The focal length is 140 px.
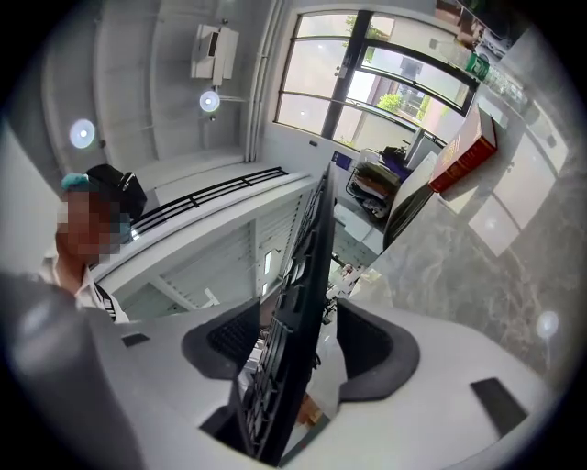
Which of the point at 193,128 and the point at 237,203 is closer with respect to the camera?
the point at 237,203

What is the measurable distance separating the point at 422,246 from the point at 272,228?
3.617 m

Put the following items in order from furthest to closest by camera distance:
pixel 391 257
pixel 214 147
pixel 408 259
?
pixel 214 147, pixel 391 257, pixel 408 259

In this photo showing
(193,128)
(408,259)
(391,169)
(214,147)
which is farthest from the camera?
(214,147)

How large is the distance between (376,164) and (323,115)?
77.50 inches

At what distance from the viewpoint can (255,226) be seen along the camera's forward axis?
2.708 m

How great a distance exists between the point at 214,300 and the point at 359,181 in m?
2.987

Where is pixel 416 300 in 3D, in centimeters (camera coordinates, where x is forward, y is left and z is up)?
(20.7, -24.6, -14.0)

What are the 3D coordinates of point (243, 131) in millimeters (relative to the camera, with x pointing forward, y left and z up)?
(4129, 1799, 3501)

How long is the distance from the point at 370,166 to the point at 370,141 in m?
0.877

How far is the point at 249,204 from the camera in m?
2.315

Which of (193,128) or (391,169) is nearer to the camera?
(391,169)

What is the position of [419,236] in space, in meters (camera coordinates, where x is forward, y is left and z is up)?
(0.357, -0.402, -0.018)

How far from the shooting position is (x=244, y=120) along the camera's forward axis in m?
3.863

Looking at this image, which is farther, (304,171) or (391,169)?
(304,171)

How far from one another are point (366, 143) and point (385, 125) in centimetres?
58.6

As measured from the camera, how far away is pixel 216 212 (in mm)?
2009

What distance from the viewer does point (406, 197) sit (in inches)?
55.92

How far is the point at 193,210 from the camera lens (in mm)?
1838

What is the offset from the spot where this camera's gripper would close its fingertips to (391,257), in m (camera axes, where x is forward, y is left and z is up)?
(0.385, -0.399, -0.055)

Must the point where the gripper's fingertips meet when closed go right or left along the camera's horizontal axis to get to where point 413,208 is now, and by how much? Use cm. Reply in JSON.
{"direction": "right", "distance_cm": 162.8}

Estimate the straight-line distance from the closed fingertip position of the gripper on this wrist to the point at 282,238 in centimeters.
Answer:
469.6

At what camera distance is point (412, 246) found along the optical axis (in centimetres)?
37.1

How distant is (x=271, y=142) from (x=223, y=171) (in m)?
1.706

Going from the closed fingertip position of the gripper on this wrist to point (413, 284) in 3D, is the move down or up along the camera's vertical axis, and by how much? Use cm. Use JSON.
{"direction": "down", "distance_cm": 7.2}

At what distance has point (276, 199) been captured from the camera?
8.664 feet

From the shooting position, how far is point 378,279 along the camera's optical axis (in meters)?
0.475
